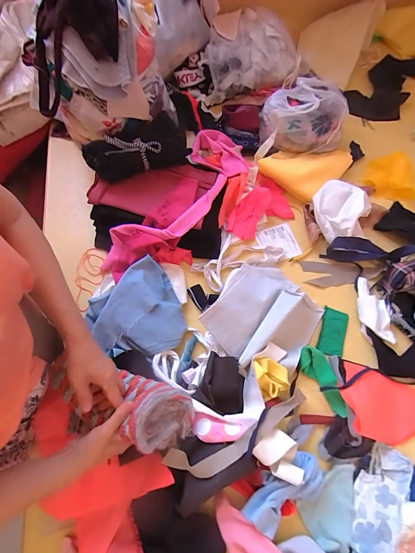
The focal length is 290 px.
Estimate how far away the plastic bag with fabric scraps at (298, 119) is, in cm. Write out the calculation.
Edges: (259, 114), (348, 114)
Real size ~ 24.5 cm
Size in the image = 348 - 259 = 89 px
Distance = focal length * real size / size in the image = 290 * 24.5 / 89 = 79.8 cm
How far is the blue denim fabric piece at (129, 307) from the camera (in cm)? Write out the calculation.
Edges: (92, 337), (174, 290)
Real size ~ 19.5 cm
Size in the image = sqrt((174 - 92)**2 + (337 - 290)**2) = 95 px
Distance = focal length * real size / size in the image = 290 * 19.5 / 95 = 59.5 cm
